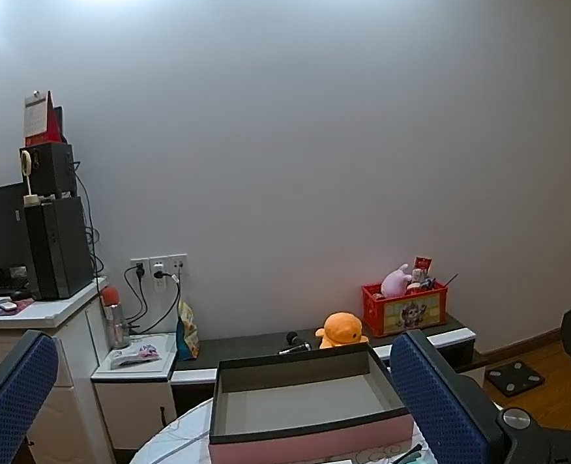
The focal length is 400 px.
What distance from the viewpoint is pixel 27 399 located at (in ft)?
0.27

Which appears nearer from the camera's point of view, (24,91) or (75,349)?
(75,349)

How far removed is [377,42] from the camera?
161.1 centimetres

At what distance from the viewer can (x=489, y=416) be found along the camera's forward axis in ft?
0.24

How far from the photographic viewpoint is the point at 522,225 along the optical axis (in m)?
1.79

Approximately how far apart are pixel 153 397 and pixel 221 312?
49.4cm

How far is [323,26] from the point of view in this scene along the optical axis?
5.177 feet

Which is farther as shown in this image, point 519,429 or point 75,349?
point 75,349

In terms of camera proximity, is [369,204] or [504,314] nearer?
[369,204]

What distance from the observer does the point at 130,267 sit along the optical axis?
1613mm

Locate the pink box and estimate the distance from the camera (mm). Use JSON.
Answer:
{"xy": [306, 414], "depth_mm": 590}

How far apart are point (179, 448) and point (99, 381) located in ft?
3.10

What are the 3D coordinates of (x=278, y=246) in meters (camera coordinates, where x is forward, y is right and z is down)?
(1.669, -0.031, 0.061)

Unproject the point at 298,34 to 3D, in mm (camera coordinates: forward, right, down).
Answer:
(1571, 78, -838)

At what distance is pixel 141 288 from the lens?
63.70 inches

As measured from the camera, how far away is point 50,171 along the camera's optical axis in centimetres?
126.7

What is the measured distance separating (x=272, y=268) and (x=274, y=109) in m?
0.66

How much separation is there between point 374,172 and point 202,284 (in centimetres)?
87.2
